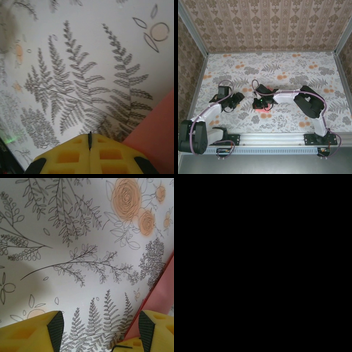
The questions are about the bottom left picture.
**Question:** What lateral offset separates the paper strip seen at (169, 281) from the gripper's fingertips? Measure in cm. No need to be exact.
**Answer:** Roughly 11 centimeters to the right for the paper strip seen at (169, 281).

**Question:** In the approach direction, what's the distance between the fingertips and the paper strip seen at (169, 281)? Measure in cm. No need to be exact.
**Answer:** About 12 centimeters along the axis.

